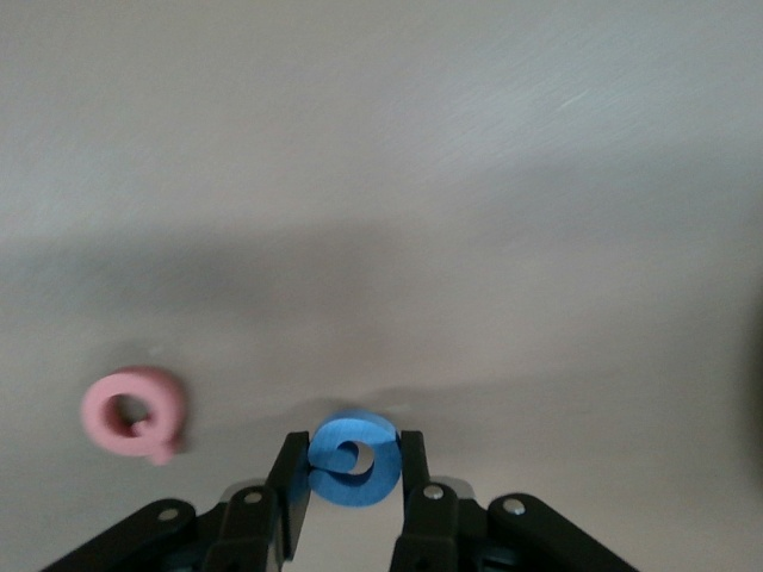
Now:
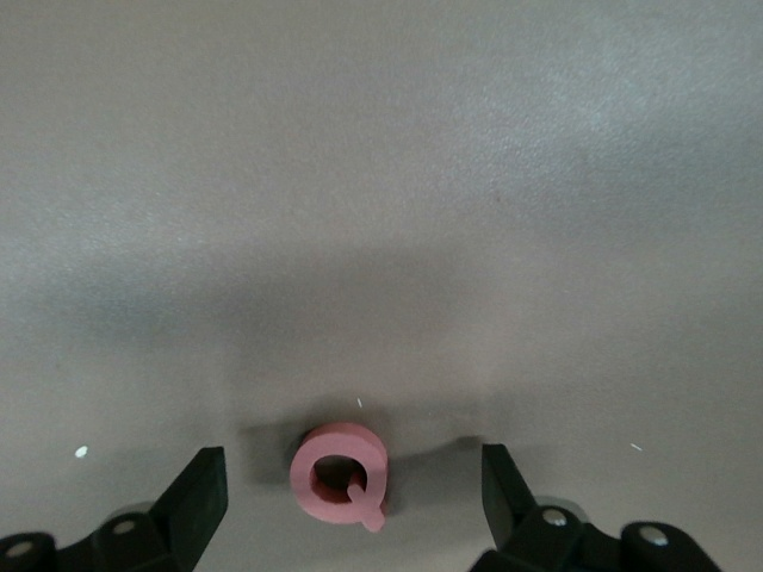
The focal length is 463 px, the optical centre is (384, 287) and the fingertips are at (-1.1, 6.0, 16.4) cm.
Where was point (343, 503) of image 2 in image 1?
[132, 437]
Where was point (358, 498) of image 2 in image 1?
[144, 435]
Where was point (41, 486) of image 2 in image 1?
out of view
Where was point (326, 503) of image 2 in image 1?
[116, 435]
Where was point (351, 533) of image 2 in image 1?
[134, 465]
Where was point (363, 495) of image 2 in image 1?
[148, 432]
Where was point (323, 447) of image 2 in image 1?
[117, 385]
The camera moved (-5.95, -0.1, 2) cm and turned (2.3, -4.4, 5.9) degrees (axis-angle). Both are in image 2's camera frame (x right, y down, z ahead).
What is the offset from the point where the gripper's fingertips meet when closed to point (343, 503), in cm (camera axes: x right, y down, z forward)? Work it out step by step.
Same point in image 1: (132, 437)
Lens distortion: small
Without the rotation = (132, 437) rotated by (-2.3, 4.4, -5.9) degrees = (190, 475)
Parallax in x = 190 - 343 = -153 px
Pixels from centre = 190 - 384 = -194 px
Depth = (focal length · move right - pixels from centre · move ahead) / parallax = (463 · (-5.95) - (-194) · 2) / (-153) = (-2754.85 - (-388)) / (-153) = -2366.85 / (-153) = 15.5 cm
Right of the camera = (x - centre x) · depth / focal length = (343 - 384) · 15.5 / 463 = -1.4 cm
Down from the camera = (y - centre y) · depth / focal length = (503 - 287) · 15.5 / 463 = 7.2 cm
From the fingertips = (right, down, depth) - fingertips = (-1.4, 7.2, 15.5) - (-1.1, 6.0, 16.4) = (-0.3, 1.2, -0.9) cm
Would the fingertips close on that exact spot? maybe
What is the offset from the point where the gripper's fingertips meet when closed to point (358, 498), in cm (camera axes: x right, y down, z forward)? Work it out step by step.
Same point in image 1: (144, 435)
Lens distortion: small
Without the rotation = (144, 435) rotated by (-2.3, 4.4, -5.9) degrees = (201, 472)
Parallax in x = 201 - 358 = -157 px
Pixels from centre = 201 - 384 = -183 px
Depth = (focal length · move right - pixels from centre · move ahead) / parallax = (463 · (-5.95) - (-183) · 2) / (-157) = (-2754.85 - (-366)) / (-157) = -2388.85 / (-157) = 15.2 cm
Right of the camera = (x - centre x) · depth / focal length = (358 - 384) · 15.2 / 463 = -0.9 cm
Down from the camera = (y - centre y) · depth / focal length = (498 - 287) · 15.2 / 463 = 6.9 cm
From the fingertips = (right, down, depth) - fingertips = (-0.9, 6.9, 15.2) - (-1.1, 6.0, 16.4) = (0.2, 0.9, -1.2) cm
Would the fingertips close on that exact spot? yes
